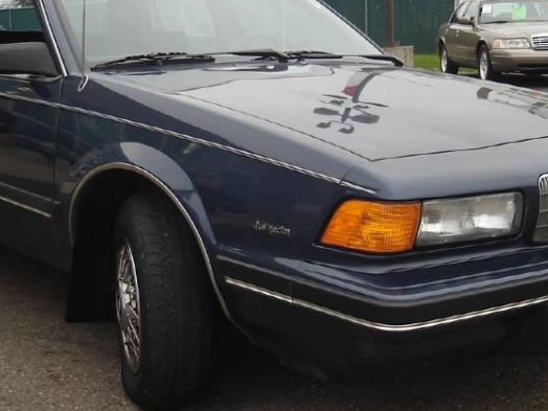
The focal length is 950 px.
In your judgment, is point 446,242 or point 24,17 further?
point 24,17

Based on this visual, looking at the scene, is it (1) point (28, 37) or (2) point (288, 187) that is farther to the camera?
(1) point (28, 37)

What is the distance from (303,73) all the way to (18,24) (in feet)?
4.17

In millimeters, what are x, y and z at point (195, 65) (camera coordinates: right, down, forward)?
(-294, -522, 3527)

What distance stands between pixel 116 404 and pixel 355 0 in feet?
96.4

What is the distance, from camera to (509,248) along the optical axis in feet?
8.51

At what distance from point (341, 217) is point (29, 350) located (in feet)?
5.50

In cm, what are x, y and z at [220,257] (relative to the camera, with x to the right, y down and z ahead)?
(-15, 15, 269)

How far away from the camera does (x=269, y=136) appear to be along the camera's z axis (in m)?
2.66

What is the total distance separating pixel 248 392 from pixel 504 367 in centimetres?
90

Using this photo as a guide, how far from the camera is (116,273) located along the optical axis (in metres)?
3.16

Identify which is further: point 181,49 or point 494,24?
point 494,24

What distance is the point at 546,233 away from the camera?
105 inches

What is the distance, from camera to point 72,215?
3.24m

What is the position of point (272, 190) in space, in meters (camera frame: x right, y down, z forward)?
(0.00, -0.04, 2.57)

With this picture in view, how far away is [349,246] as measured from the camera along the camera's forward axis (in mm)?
2460

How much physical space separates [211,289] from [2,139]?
1271 millimetres

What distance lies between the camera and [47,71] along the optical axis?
133 inches

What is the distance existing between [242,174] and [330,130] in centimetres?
28

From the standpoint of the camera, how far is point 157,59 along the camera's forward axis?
3514 mm

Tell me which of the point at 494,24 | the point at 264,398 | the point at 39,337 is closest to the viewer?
the point at 264,398

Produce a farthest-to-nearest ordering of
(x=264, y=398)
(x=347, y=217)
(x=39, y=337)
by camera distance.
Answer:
(x=39, y=337)
(x=264, y=398)
(x=347, y=217)

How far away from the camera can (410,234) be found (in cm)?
245
